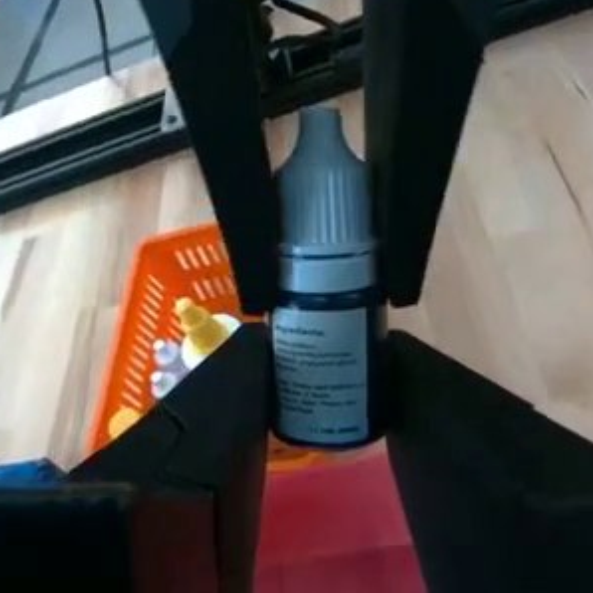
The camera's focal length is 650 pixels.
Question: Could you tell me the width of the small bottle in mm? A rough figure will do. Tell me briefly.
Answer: 13 mm wide.

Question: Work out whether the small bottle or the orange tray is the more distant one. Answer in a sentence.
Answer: The more distant is the orange tray.

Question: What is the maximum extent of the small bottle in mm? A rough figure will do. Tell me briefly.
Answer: About 48 mm.

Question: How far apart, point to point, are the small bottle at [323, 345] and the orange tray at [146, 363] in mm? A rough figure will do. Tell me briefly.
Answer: Looks like 274 mm.

